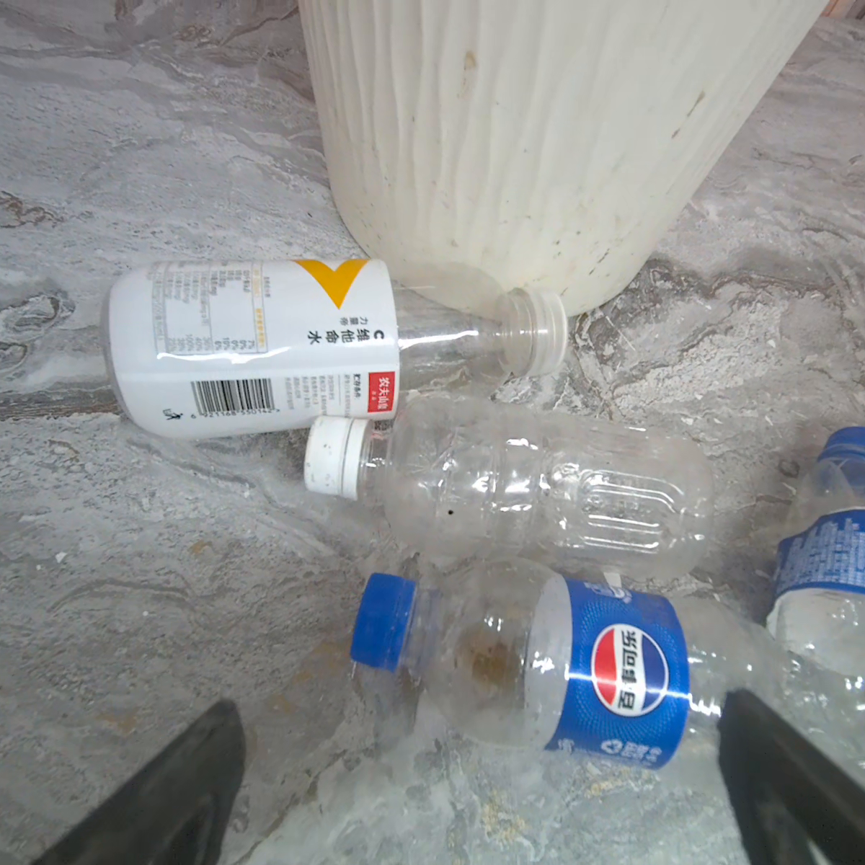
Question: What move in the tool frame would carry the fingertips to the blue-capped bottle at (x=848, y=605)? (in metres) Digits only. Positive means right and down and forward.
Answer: [0.143, 0.047, 0.078]

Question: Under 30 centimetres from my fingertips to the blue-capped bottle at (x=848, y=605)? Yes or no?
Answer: yes

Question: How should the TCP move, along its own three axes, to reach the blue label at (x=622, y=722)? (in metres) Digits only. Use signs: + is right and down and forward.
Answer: [0.047, 0.058, 0.041]

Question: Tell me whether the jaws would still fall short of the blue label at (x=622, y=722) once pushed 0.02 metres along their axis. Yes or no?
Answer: yes

